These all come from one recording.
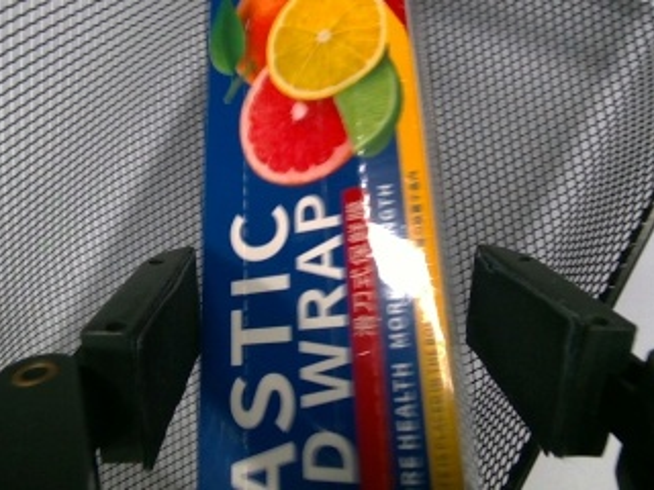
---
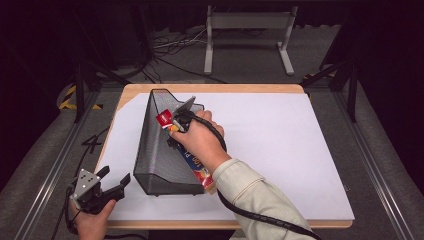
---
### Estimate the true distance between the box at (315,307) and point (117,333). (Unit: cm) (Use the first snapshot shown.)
3.8

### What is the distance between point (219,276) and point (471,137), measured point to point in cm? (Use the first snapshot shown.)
14.1

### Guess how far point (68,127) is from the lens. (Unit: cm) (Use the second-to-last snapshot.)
20.3

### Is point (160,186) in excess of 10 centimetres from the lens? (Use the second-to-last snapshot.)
Yes

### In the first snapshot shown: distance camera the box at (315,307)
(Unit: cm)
8.7

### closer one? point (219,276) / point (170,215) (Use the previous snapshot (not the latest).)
point (219,276)

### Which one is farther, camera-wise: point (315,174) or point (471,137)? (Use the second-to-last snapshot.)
point (471,137)

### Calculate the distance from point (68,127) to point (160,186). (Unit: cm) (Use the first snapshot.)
5.7

